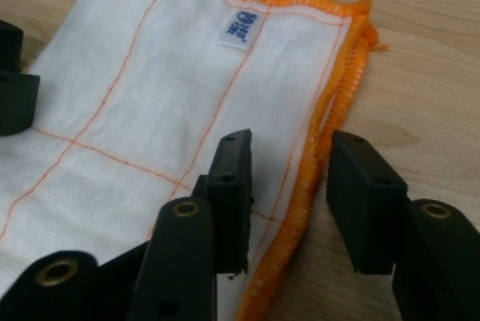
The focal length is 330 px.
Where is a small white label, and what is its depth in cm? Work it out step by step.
Pixel: (239, 36)
Edge pixels: (229, 22), (255, 35)
Apparent span = √((255 − 229)² + (35 − 22)²) = 29 px
True span ≈ 1.3 cm
Depth = focal length × true span ÷ apparent span = 330 × 1.3 ÷ 29 = 14.8 cm
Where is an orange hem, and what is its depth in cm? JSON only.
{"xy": [358, 44], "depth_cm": 13.3}
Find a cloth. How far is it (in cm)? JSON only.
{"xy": [184, 60], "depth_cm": 13.4}
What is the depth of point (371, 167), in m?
0.074
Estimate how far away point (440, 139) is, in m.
0.117
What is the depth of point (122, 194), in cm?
11.4
